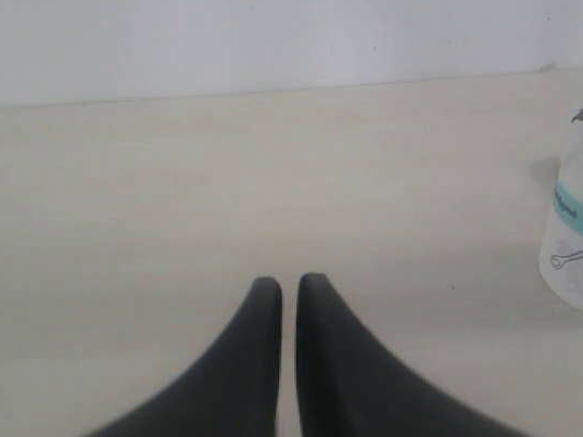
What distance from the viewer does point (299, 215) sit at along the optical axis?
1.512ft

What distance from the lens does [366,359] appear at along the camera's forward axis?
0.269ft

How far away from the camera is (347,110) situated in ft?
2.060

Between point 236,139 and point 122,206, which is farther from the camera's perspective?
point 236,139

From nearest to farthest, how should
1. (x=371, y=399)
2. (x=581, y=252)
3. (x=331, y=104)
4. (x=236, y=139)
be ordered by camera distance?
(x=371, y=399) < (x=581, y=252) < (x=236, y=139) < (x=331, y=104)

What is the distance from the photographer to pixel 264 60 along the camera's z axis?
662 mm

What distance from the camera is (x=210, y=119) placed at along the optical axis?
629mm

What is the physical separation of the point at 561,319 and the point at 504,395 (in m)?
0.077

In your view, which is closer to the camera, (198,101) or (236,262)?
(236,262)

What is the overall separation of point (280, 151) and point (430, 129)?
0.165m

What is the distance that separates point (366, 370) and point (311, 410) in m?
0.022

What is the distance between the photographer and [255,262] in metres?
0.413

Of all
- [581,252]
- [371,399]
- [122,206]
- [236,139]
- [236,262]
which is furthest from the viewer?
[236,139]

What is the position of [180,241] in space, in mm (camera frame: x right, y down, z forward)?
(-91, 19, 440)

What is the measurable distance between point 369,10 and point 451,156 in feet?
0.743

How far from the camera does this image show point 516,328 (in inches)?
13.70

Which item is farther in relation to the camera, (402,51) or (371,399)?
(402,51)

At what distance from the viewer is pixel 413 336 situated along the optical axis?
34.7 centimetres

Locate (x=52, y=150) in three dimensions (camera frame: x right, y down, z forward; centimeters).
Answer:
(-26.2, -7.5, 58.6)

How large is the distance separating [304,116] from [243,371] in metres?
0.561

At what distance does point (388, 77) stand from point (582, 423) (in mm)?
490

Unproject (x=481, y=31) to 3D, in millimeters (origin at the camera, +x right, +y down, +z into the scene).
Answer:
(235, -232, 659)

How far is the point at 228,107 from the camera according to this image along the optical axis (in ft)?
2.140
